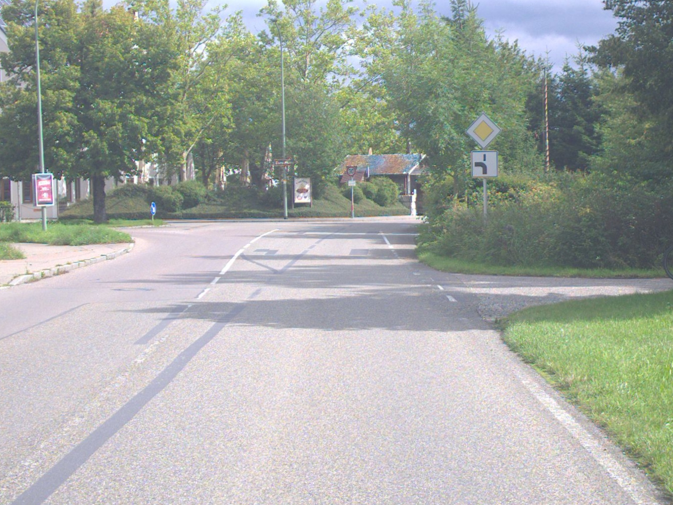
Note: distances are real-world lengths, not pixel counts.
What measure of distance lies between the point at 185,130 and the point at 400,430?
68759 millimetres

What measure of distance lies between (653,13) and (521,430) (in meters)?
13.5

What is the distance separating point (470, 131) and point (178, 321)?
75.7 feet

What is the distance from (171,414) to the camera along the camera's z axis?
41.2ft

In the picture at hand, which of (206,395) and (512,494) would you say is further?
(206,395)

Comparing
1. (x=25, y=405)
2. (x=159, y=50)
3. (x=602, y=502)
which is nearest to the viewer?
(x=602, y=502)

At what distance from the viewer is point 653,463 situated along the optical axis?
9.90 metres

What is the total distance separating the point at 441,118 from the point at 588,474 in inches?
1370

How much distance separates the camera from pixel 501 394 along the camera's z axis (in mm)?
13658

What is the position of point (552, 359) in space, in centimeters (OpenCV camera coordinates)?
(201, 99, 1585)

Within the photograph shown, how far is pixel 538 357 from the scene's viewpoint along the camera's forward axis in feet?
53.9

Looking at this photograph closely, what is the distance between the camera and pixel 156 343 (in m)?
18.6

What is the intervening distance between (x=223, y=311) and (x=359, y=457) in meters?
13.7

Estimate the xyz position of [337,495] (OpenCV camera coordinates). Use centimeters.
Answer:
(1, 126, 891)

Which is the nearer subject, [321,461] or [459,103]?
[321,461]

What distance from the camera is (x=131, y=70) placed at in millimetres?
79726

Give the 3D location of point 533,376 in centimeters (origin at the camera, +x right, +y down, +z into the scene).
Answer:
(172, 108, 1490)

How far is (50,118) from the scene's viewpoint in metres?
79.8

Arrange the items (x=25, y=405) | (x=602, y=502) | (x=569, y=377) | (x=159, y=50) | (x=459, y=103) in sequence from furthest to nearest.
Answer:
1. (x=159, y=50)
2. (x=459, y=103)
3. (x=569, y=377)
4. (x=25, y=405)
5. (x=602, y=502)

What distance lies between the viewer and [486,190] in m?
46.3

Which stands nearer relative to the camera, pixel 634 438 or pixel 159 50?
pixel 634 438

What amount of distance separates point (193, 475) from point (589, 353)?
6.76 m

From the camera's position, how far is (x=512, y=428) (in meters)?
11.6
